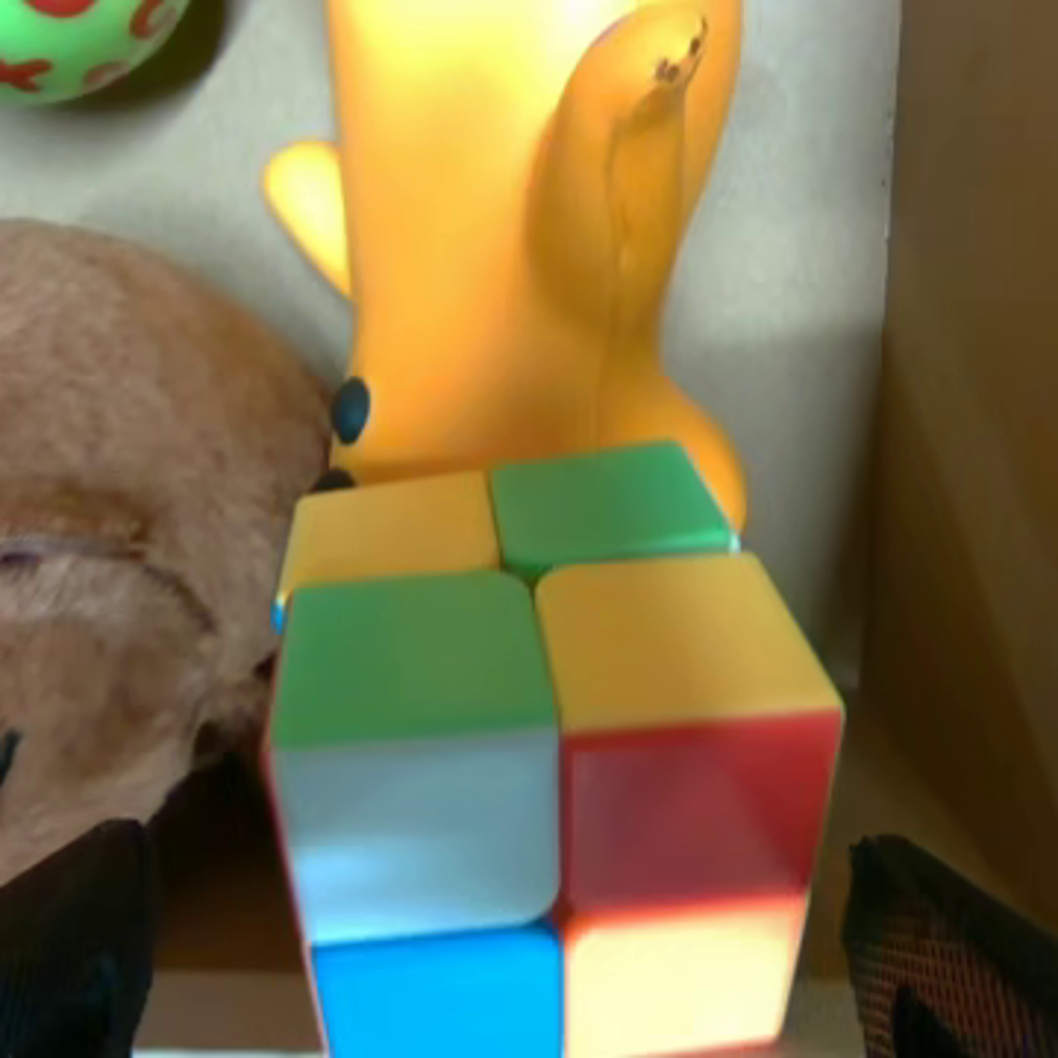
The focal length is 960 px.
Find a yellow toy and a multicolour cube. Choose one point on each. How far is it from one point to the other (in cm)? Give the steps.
Yellow toy: pixel (489, 216), depth ≈ 12.0 cm
Multicolour cube: pixel (559, 718), depth ≈ 8.0 cm
Gap in the image plane ≈ 5.6 cm
Depth gap = 12.0 - 8.0 = 4.0 cm
Distance = √(gap in the image plane² + depth gap²) = √(5.6² + 4.0²) = 6.9 cm
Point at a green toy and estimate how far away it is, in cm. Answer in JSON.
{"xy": [24, 54], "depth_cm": 13.5}
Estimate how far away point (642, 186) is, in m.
0.106
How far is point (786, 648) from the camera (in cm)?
8.5
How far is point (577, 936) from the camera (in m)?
0.089
